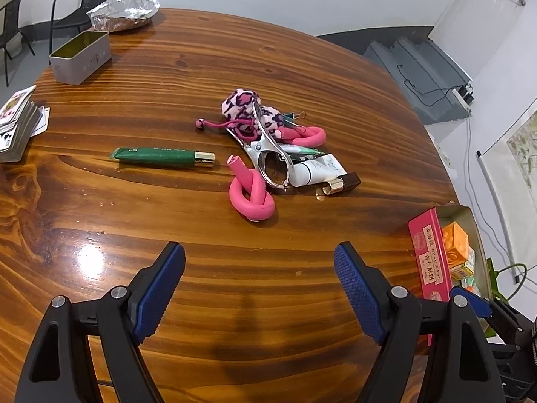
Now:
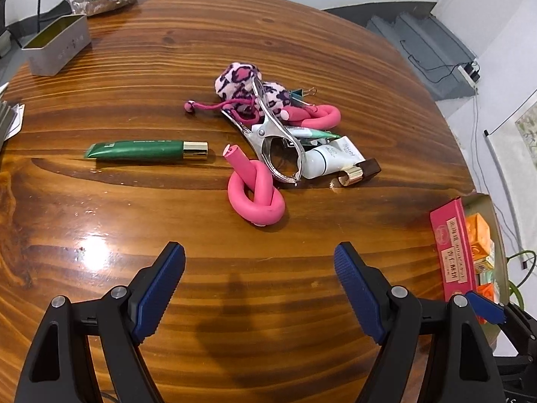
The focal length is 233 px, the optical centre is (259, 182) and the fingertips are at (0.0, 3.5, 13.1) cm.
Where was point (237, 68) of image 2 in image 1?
[241, 94]
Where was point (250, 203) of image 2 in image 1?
[247, 201]
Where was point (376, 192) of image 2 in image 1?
[356, 201]
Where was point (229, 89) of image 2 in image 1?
[233, 111]
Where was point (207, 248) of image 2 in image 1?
[209, 238]
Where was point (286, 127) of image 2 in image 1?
[278, 144]
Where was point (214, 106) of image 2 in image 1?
[220, 124]
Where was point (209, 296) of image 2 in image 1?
[208, 275]
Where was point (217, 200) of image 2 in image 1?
[220, 200]
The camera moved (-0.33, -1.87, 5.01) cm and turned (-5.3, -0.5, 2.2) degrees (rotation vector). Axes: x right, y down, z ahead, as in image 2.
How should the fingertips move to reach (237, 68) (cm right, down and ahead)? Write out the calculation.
In image 1: (241, 94)
Lens distortion: small
Corrected for the turn = (241, 94) rotated by (5.3, 0.5, -2.2) degrees = (238, 69)
Shift in x = 238 − 237 = 1 px, too small to triangulate
Estimated depth ≈ 23.2 cm
Right of the camera ≈ -2.3 cm
Down from the camera ≈ -12.4 cm
From the fingertips = (right, down, depth) − fingertips = (-2.3, -12.4, 23.2) − (0.0, 3.5, 13.1) = (-2.3, -15.9, 10.1) cm
Would closing now pinch that exact spot? no
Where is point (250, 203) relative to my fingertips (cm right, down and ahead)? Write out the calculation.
In image 1: (247, 201)
Lens distortion: small
Corrected for the turn = (247, 201) rotated by (5.3, 0.5, -2.2) degrees = (249, 180)
Shift in y = 180 − 203 = -23 px
Pixels from centre = 180 − 182 = -2 px
Depth = (focal length × move down − pixels from centre × move ahead) ÷ shift = (233 × (-1.87) − (-2) × 5.01) ÷ (-23) = (-435.71 − (-10.02)) ÷ (-23) = -425.69 ÷ (-23) = 18.5 cm
Right of the camera = (x − centre x) × depth ÷ focal length = (250 − 259) × 18.5 ÷ 233 = -0.7 cm
Down from the camera = (y − centre y) × depth ÷ focal length = (203 − 182) × 18.5 ÷ 233 = 1.7 cm
From the fingertips = (right, down, depth) − fingertips = (-0.7, 1.7, 18.5) − (0.0, 3.5, 13.1) = (-0.7, -1.8, 5.4) cm
Would closing now pinch that exact spot? no
